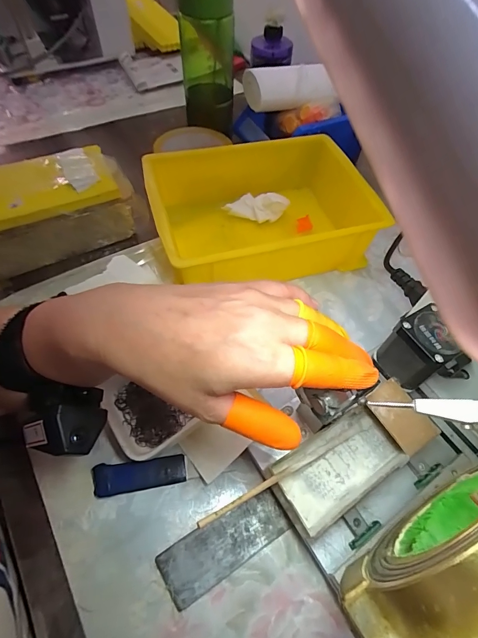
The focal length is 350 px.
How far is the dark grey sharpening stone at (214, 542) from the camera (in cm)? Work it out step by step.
Edges: (165, 587), (279, 504)
True span ≈ 10.7 cm
Apparent span = √((279 - 165)² + (587 - 504)²) = 141 px
Distance = focal length · true span / apparent span = 350 · 10.7 / 141 = 26.6 cm
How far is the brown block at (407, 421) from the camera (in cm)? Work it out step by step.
Edges: (375, 388), (426, 445)
True span ≈ 5.9 cm
Apparent span = √((426 - 375)² + (445 - 388)²) = 76 px
Distance = focal length · true span / apparent span = 350 · 5.9 / 76 = 27.2 cm
